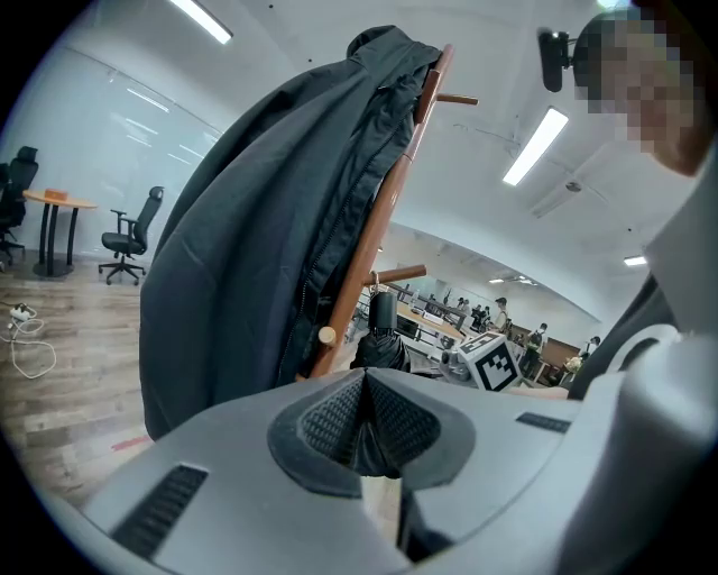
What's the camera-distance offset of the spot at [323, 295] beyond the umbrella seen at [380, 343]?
Close to 3.8 centimeters.
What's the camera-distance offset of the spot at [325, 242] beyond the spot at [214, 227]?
Close to 11.3 centimeters.
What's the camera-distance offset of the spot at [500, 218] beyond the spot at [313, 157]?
Close to 231.3 centimeters.
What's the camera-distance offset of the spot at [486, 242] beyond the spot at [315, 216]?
Close to 245.8 centimeters.
